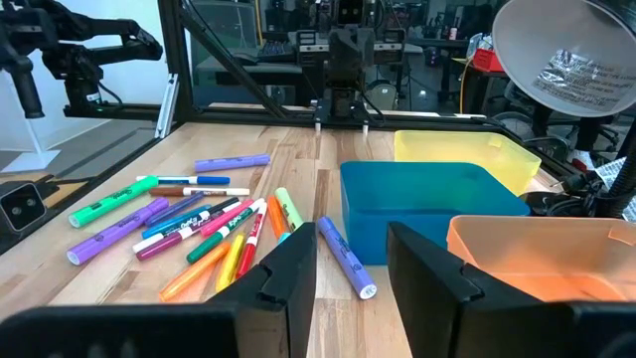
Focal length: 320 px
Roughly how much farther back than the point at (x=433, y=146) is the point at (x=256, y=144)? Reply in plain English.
8.7 centimetres, approximately.
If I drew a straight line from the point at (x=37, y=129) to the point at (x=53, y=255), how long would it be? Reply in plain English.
Around 269.1 centimetres.
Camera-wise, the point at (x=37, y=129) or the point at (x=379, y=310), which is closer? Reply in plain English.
The point at (x=379, y=310) is in front.
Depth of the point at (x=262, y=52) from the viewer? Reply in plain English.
I'd estimate 121.5 centimetres.
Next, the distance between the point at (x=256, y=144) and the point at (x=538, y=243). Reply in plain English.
Best guess: 48.7 centimetres.
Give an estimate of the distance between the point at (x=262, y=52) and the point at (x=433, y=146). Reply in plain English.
Roughly 89.1 centimetres in a straight line.
